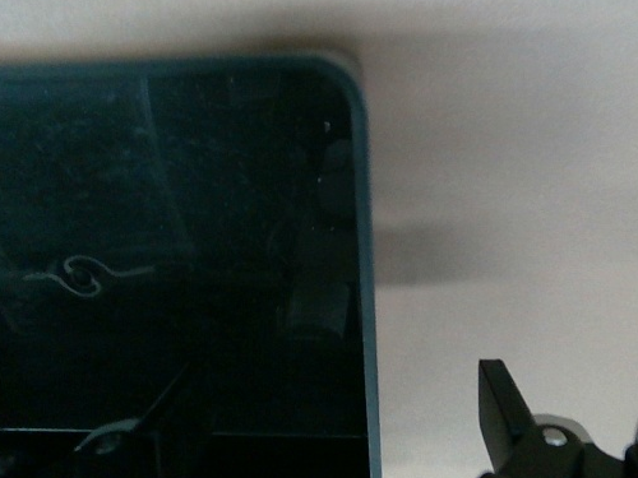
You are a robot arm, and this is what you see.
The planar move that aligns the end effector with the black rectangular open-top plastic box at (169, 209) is 2.8 inches left and 1.9 inches up.
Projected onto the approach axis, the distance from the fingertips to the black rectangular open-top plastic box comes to 1.5 inches.
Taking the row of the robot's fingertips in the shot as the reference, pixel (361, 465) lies below it.
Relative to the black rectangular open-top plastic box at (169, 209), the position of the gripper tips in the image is lower.
